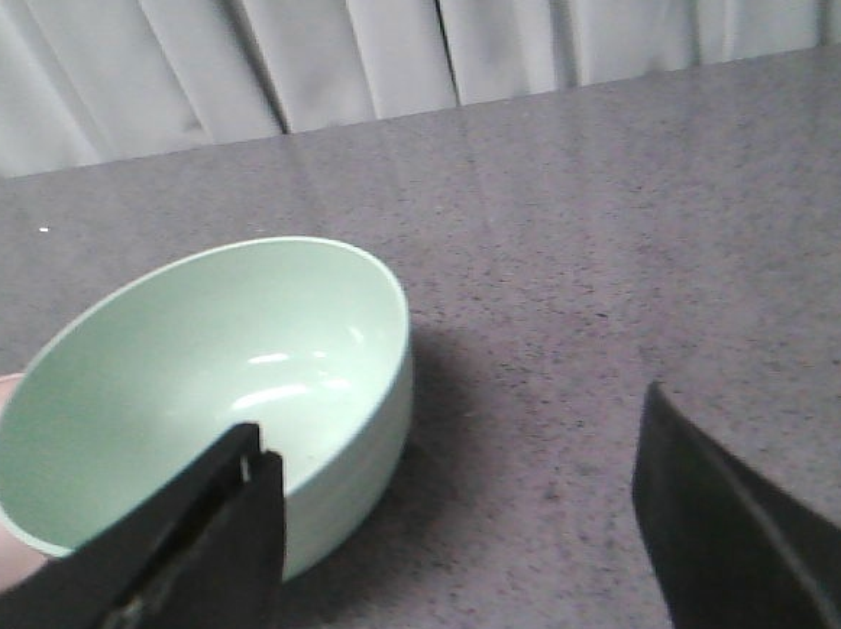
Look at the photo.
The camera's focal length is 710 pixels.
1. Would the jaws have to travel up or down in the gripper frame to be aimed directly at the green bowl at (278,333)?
down
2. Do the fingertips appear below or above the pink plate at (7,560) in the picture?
above
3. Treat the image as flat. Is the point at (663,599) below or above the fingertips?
below
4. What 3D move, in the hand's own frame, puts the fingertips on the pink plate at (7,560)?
left 0.237 m / down 0.210 m / forward 0.208 m
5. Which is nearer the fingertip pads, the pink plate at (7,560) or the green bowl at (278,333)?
the green bowl
